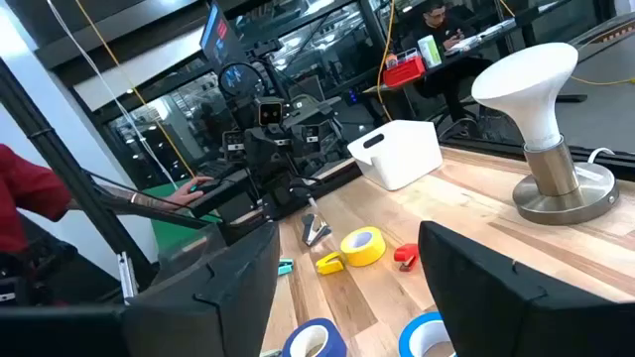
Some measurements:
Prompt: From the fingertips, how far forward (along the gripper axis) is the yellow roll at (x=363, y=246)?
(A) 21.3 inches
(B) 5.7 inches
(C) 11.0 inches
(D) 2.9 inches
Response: (C)

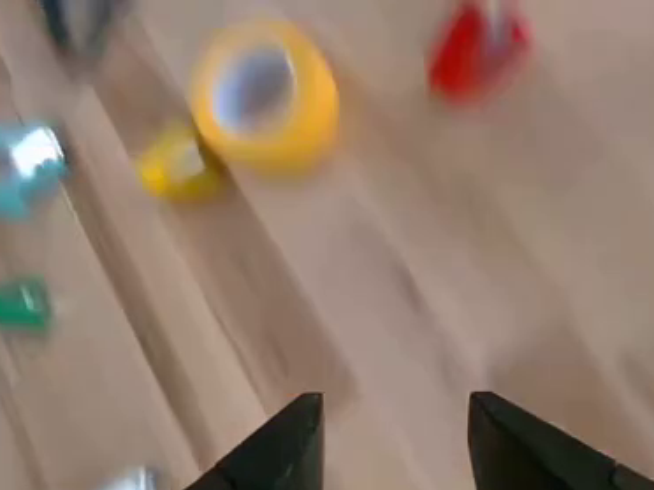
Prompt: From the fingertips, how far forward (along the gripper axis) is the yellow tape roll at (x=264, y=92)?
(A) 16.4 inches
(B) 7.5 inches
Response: (B)

